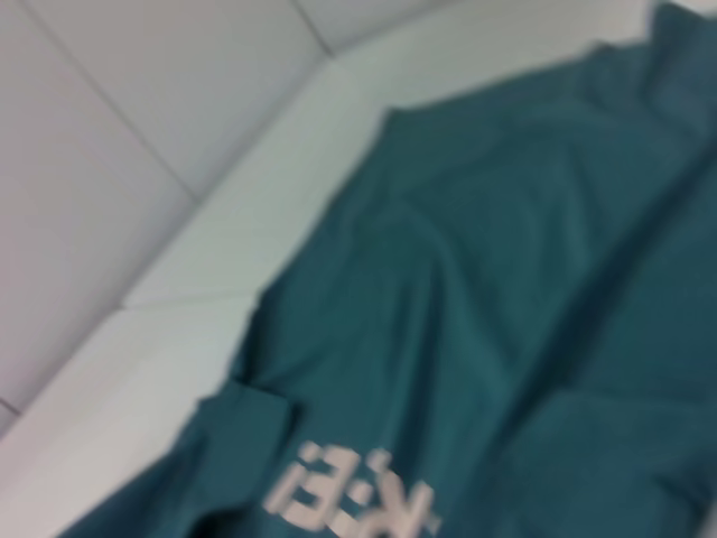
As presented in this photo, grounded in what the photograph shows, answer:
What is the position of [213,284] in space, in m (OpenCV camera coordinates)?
(-0.174, 0.015, 0.778)

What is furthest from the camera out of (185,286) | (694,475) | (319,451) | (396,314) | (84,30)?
(84,30)

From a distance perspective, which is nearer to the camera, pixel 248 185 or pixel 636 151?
pixel 636 151

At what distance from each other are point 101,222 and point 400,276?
1.879 feet

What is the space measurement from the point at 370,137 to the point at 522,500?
0.576 metres

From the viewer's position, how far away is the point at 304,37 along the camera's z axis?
1.209 metres

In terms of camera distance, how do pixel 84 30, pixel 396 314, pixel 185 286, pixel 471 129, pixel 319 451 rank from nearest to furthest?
pixel 319 451
pixel 396 314
pixel 471 129
pixel 185 286
pixel 84 30

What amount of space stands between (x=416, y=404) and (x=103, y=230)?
682mm

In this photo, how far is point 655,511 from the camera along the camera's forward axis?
0.922ft

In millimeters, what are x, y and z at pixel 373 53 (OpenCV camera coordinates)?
(14, -348, 1088)

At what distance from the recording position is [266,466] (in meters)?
0.466

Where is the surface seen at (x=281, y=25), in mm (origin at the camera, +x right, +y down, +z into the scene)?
(-143, -423, 1176)

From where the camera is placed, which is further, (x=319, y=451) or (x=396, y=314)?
(x=396, y=314)

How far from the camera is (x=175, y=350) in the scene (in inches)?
27.83

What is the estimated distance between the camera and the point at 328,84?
3.631ft

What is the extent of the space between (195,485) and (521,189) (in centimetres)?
33.1

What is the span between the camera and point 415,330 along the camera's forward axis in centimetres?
47.5

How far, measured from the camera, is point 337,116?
3.153ft

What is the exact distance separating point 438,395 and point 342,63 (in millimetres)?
864

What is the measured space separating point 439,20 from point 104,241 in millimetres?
578

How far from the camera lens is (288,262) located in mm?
682

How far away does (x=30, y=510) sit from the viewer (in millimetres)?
640

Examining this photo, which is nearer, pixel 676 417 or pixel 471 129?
pixel 676 417
